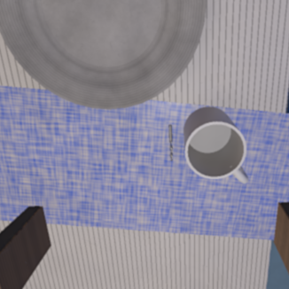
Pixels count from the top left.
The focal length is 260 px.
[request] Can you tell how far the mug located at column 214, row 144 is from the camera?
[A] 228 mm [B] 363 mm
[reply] [B]
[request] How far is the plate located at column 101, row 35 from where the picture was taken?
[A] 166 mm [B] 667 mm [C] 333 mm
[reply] [C]
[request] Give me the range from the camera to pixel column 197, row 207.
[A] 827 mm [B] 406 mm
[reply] [B]
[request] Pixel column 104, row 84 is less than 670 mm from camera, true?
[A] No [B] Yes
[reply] [B]
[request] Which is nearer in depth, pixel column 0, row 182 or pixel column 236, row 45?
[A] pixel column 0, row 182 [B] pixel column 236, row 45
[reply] [B]
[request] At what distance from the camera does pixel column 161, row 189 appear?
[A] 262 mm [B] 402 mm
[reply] [B]
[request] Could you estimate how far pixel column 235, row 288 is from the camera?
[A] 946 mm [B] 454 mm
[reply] [B]
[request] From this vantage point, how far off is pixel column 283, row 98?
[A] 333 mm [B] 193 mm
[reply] [A]
